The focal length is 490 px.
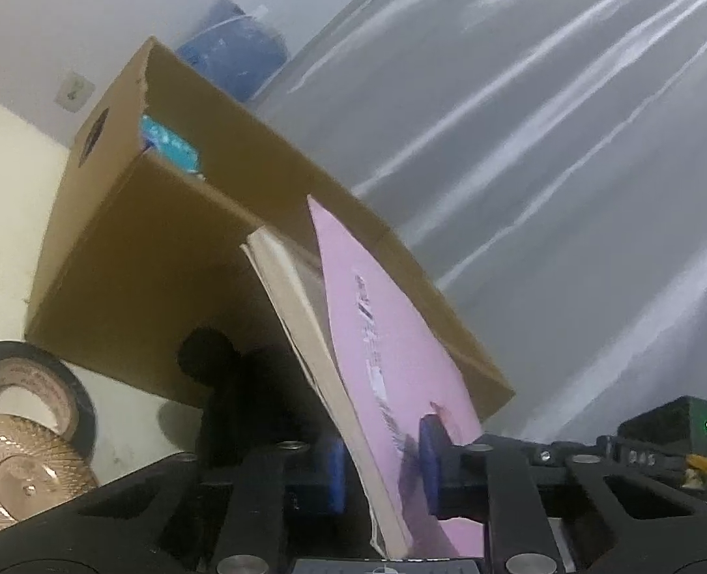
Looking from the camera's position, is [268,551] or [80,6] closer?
[268,551]

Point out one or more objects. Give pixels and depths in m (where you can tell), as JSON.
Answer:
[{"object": "shiny metal-topped tin", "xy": [17, 473], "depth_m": 0.108}, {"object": "silvery curtain", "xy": [646, 141], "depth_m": 0.561}, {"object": "open cardboard box", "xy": [138, 245], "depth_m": 0.178}, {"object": "pink-covered book", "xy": [386, 336]}]

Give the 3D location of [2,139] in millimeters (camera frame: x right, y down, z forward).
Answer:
(-260, -113, 286)

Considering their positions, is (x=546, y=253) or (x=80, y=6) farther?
(x=80, y=6)

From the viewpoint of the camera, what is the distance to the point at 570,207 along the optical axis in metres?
0.602

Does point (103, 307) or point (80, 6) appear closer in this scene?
point (103, 307)

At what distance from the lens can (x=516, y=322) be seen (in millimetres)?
571

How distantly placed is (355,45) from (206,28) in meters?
0.392

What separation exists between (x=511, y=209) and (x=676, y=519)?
24.24 inches

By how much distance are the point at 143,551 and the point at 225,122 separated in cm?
37.6

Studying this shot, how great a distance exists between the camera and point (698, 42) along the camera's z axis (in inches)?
21.60

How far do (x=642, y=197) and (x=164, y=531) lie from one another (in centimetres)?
62.6

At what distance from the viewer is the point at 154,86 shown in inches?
13.50

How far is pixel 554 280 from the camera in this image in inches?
22.30

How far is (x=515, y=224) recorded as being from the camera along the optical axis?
64.4 cm

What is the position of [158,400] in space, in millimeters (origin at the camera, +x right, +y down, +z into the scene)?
(-102, 57, 238)

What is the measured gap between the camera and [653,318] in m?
0.471

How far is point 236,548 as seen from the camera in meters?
0.068
